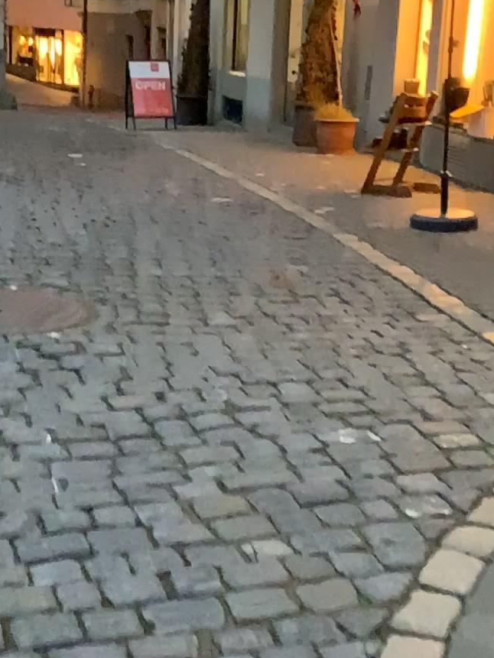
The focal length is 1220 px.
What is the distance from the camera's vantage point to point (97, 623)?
2655 millimetres

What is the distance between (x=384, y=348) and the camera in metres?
4.73

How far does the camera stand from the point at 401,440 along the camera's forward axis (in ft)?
12.5

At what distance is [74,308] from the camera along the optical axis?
16.4 feet

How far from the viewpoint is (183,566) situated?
2944 mm

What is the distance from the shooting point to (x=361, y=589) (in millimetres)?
2867
